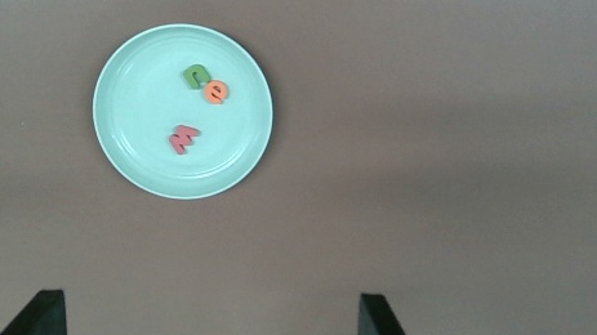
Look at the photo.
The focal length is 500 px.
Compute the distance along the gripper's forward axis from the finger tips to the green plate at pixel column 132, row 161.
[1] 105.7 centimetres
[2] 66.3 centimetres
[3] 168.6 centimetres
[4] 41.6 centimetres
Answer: 4
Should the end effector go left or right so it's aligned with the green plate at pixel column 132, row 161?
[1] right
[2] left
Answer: 2
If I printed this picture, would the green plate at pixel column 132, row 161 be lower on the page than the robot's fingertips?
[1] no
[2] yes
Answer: 1
